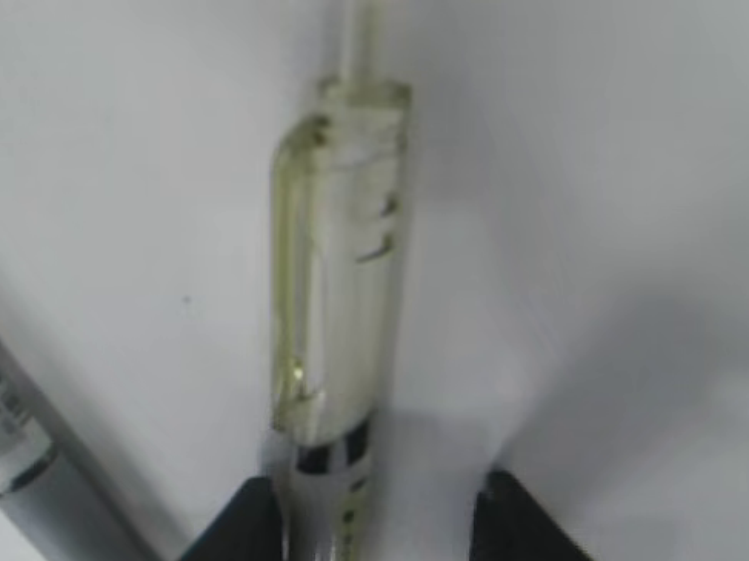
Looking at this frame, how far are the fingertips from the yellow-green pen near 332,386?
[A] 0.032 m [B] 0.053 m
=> [A] 0.032 m
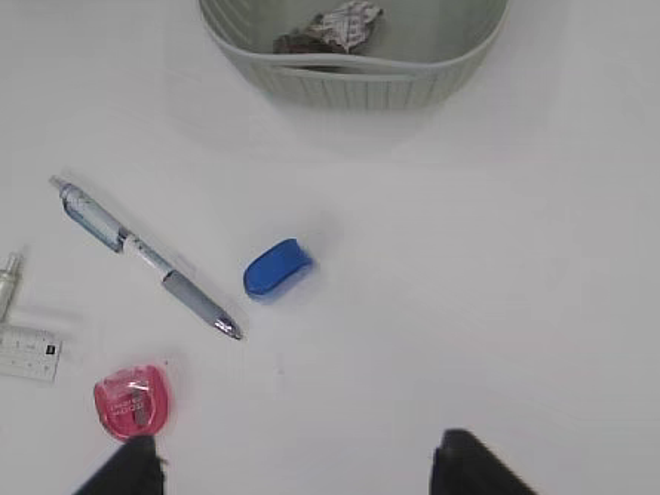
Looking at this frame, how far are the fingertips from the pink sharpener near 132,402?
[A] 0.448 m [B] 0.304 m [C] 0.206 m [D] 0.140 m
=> [B] 0.304 m
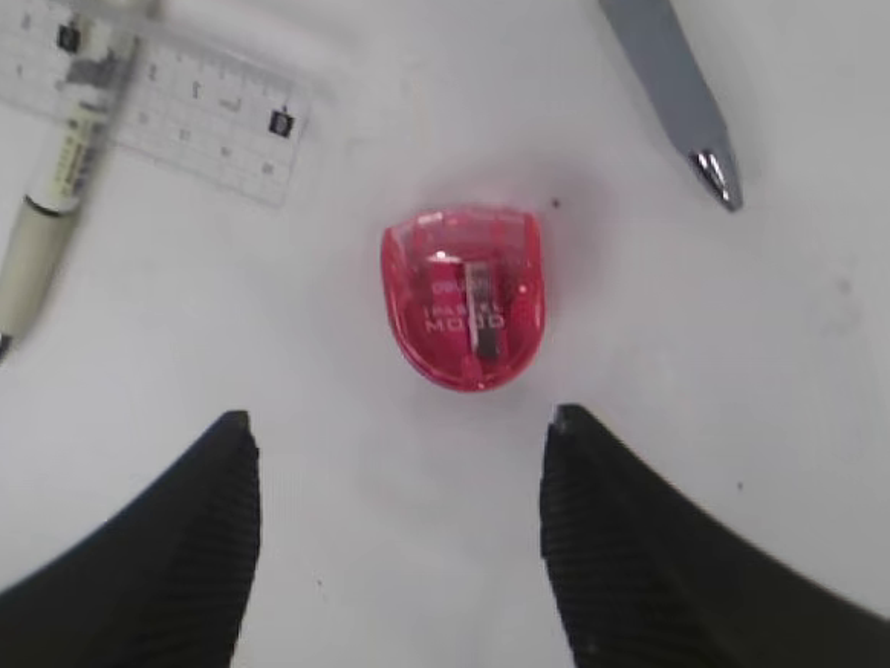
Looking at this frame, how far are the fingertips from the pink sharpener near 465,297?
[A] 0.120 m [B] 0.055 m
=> [B] 0.055 m
